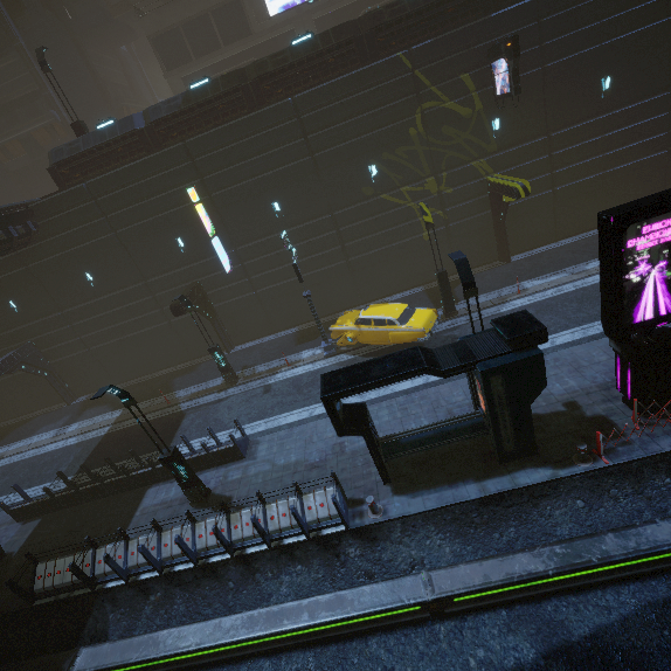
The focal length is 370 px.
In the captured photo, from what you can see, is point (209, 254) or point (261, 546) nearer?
point (261, 546)

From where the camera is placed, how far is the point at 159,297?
75.1 ft

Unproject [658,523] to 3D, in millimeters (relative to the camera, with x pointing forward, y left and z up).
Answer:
(8802, -7389, -4267)

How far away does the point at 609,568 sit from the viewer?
8849 mm

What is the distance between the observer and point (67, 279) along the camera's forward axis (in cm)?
2241

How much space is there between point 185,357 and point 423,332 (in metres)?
16.8

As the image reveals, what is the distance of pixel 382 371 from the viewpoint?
10.2 meters

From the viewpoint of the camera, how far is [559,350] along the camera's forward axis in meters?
14.1

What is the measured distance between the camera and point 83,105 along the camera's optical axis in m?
30.6

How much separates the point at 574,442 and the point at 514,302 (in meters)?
8.71

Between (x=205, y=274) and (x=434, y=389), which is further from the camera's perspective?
(x=205, y=274)

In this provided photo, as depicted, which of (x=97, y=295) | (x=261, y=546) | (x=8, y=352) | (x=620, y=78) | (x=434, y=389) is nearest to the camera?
(x=261, y=546)

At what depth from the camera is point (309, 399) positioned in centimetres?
1685

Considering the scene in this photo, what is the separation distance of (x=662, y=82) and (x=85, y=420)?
36.4 metres

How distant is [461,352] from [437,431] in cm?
295

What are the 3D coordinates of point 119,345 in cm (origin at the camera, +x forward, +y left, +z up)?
(2438, 1411, -60)

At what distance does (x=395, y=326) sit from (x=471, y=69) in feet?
43.8

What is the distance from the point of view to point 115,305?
2306cm

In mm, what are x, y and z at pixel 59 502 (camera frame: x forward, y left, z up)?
(15896, 11622, -6962)

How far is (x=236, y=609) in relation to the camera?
11.0 m

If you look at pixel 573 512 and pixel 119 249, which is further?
pixel 119 249

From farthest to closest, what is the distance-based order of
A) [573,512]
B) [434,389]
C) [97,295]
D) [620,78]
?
[97,295] → [620,78] → [434,389] → [573,512]

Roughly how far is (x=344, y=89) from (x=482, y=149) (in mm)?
7859
